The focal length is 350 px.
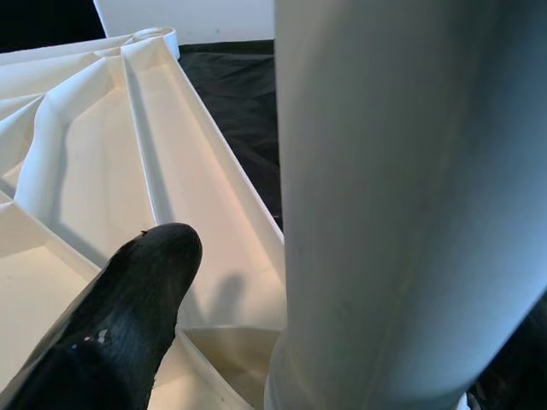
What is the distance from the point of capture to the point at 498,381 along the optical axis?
0.062 m

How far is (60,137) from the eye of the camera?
0.258m

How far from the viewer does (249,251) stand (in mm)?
168

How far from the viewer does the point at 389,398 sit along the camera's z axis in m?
0.062

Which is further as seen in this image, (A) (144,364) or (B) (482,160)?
(A) (144,364)

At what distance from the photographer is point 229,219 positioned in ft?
0.594

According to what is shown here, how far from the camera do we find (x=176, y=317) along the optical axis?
0.277 ft

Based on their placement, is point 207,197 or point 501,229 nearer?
point 501,229

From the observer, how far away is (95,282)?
2.71 inches

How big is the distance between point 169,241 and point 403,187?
0.058m

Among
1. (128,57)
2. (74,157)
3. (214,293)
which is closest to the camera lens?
(214,293)

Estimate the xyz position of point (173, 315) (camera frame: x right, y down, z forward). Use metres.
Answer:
(-0.023, 0.027, 0.080)

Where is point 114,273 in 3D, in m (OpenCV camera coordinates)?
(-0.032, 0.015, 0.069)

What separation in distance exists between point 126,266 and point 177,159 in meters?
0.163

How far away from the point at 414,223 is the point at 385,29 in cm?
3.9

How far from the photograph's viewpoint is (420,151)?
1.59 inches

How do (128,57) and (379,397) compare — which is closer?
(379,397)

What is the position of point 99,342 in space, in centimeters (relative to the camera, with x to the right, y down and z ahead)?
(-2.9, 2.4, 5.8)

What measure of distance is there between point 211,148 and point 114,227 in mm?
84

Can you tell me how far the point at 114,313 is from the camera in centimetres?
6.1

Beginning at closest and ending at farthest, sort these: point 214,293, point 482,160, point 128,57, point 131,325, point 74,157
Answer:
point 482,160, point 131,325, point 214,293, point 74,157, point 128,57
